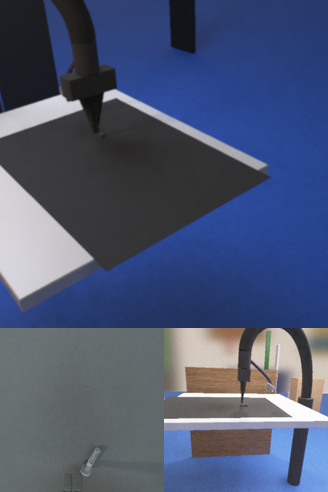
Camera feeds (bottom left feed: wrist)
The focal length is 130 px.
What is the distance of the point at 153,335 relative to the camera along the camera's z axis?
75mm

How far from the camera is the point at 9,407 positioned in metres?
0.10

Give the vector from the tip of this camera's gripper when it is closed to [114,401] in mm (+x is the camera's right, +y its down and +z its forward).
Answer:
(33, -69, -27)

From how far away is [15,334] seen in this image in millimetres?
70

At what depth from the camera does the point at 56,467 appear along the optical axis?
0.480 feet

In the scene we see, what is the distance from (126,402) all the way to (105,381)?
0.078 feet

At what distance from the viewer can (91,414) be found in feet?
0.34

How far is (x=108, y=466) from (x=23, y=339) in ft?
0.46

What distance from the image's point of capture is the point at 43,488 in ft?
0.57

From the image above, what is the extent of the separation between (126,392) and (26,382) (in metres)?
0.07

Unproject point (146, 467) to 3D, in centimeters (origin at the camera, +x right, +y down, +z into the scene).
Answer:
(6.9, 6.3, 14.8)

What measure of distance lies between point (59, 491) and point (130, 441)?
126 mm

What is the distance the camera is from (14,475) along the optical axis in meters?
0.15

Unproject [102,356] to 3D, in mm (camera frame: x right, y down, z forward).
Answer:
(12, -32, 79)

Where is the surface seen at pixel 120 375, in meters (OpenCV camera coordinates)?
(0.025, -0.022, 0.087)

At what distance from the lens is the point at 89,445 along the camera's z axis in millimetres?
126

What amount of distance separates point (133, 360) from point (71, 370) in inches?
1.46

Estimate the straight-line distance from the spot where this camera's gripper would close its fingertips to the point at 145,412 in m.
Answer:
0.09

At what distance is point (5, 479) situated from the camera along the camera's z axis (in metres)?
0.16

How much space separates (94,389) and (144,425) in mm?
54
